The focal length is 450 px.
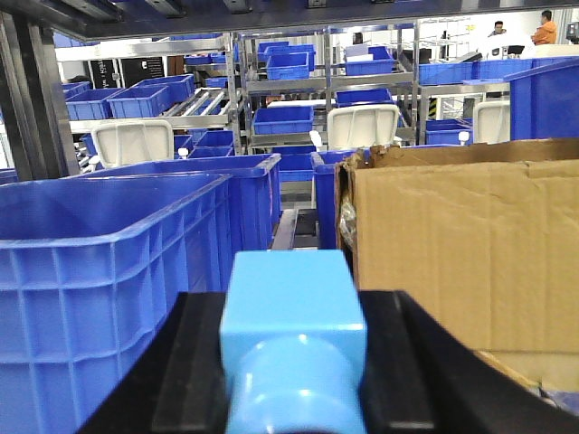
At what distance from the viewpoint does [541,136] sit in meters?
0.937

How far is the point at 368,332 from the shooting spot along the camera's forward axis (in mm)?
95

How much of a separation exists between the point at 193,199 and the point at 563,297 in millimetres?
330

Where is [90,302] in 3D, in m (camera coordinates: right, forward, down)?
(-0.130, 0.291, 0.063)

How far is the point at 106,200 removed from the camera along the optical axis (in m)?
0.691

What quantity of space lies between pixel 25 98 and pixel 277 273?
0.985 metres

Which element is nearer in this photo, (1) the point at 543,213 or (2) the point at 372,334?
(2) the point at 372,334

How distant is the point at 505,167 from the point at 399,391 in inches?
12.48

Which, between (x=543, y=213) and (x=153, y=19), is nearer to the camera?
(x=543, y=213)

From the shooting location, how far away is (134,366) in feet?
0.273

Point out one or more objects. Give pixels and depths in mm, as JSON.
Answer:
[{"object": "bin", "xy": [108, 270], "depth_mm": 288}, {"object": "light blue block", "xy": [295, 308], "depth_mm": 92}, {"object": "cardboard box", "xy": [470, 253], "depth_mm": 367}]

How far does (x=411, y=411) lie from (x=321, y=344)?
2.1 centimetres

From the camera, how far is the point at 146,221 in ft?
1.092

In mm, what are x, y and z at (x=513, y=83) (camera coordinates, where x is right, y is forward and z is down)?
(489, 995, -268)

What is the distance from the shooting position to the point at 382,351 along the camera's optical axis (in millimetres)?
88

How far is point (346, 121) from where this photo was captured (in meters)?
2.243

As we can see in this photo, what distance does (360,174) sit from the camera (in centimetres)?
37.3

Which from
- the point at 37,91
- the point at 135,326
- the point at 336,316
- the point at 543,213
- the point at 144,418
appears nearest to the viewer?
the point at 144,418
